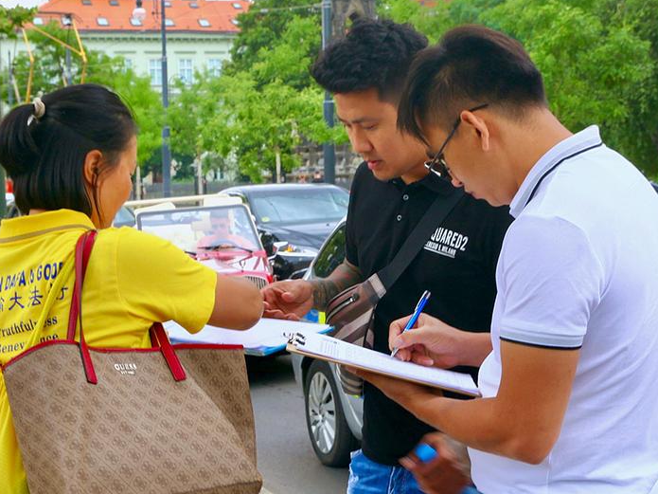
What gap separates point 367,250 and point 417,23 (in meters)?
37.2

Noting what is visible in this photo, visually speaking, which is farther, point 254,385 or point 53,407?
point 254,385

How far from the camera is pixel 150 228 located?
40.0ft

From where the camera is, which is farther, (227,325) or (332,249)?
(332,249)

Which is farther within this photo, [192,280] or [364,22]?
[364,22]

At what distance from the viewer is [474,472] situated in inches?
80.2

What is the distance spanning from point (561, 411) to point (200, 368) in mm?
804

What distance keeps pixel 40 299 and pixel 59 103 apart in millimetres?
429

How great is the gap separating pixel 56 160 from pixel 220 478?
29.0 inches

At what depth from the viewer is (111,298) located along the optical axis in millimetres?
2172

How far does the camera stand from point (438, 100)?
205 cm

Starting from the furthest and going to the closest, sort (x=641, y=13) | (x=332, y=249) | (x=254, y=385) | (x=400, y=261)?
(x=641, y=13) > (x=254, y=385) > (x=332, y=249) > (x=400, y=261)

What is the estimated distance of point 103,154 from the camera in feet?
7.64

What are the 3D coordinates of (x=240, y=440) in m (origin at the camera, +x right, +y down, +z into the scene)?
(-0.18, 0.39, 2.25)

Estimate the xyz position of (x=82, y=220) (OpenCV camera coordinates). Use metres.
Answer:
(-0.50, -0.05, 2.28)

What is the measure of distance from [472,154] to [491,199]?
0.32 feet

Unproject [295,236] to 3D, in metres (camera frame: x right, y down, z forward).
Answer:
(-0.44, -0.14, 14.62)

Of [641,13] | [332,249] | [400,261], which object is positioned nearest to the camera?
[400,261]

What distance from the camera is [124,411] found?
81.9 inches

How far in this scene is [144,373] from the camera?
2150mm

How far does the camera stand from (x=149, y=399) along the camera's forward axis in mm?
2123

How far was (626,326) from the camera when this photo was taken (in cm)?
179

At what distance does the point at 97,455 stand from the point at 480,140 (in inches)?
35.4
